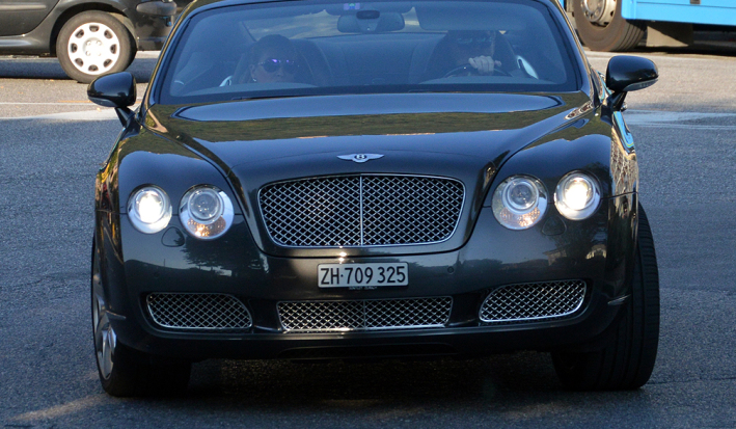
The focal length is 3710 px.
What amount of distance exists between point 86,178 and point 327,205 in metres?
12.3

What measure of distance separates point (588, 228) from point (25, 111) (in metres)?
20.0

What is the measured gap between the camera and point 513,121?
12336 millimetres

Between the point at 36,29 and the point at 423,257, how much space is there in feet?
80.4

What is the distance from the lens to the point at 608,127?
12.5 meters

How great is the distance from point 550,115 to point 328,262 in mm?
1502

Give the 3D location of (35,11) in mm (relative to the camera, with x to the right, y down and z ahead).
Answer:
(-3165, -1929, 35310)

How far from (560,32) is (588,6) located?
34.3 m

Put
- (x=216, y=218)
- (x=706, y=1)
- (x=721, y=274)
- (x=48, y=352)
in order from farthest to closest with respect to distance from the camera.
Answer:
(x=706, y=1), (x=721, y=274), (x=48, y=352), (x=216, y=218)

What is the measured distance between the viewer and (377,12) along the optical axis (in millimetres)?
14093

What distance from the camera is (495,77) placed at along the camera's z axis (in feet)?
44.9

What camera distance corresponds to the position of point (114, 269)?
1182cm

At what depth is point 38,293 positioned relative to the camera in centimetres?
1619

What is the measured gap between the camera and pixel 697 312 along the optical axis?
15.4 m

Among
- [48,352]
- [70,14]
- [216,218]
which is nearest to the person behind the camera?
[216,218]

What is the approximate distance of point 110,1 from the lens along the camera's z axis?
3528cm

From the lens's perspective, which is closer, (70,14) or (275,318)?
(275,318)

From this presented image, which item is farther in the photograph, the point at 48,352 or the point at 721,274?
the point at 721,274

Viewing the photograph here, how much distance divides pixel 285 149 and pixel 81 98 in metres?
22.2

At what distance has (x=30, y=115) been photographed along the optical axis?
30655mm

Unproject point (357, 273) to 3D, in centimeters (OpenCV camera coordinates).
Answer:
(-3, 18, 1130)

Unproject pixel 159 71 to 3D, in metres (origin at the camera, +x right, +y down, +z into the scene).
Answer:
(-0.79, -0.54, 13.98)

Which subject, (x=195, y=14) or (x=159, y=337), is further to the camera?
(x=195, y=14)
